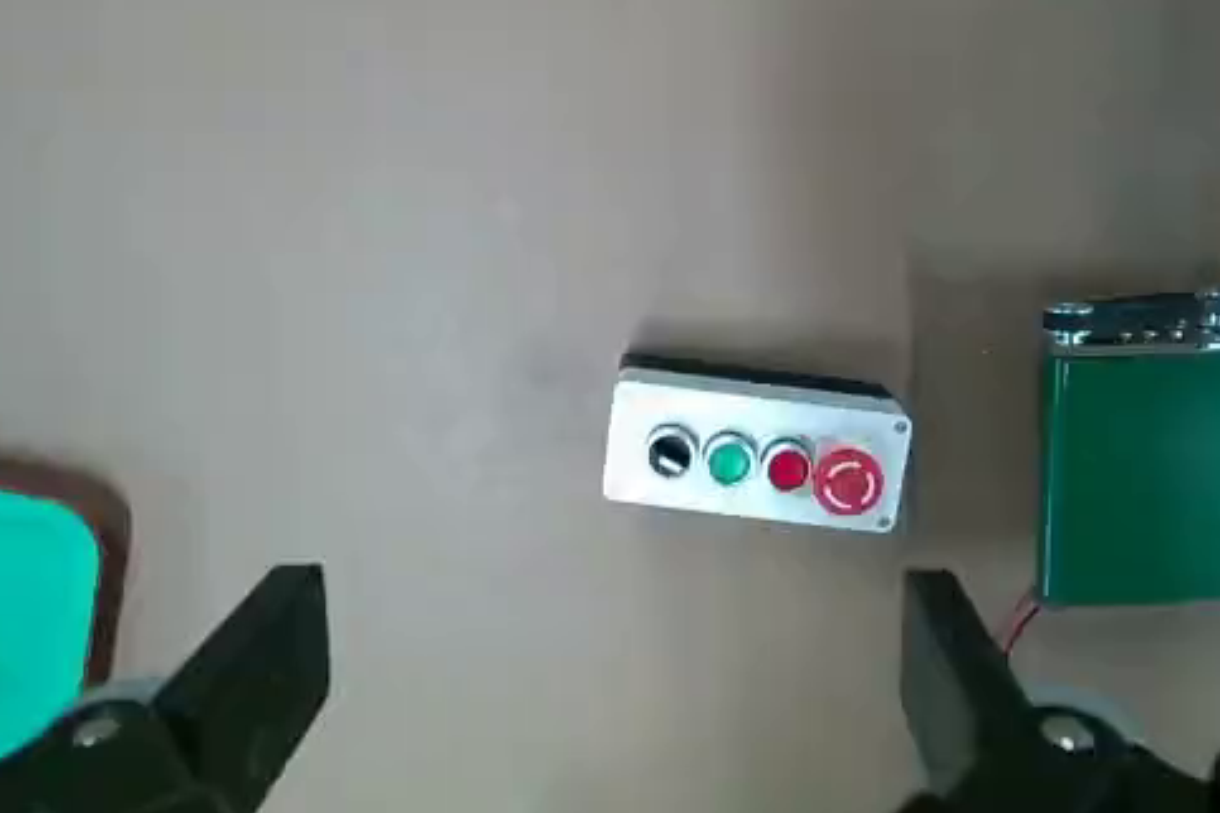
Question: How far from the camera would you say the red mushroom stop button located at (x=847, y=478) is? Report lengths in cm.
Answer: 54.0 cm

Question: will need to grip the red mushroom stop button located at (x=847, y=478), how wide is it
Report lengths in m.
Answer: 0.038 m

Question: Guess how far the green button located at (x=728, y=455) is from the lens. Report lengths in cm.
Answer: 54.7 cm

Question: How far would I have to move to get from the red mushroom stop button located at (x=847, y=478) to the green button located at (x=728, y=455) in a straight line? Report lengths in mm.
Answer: 66 mm

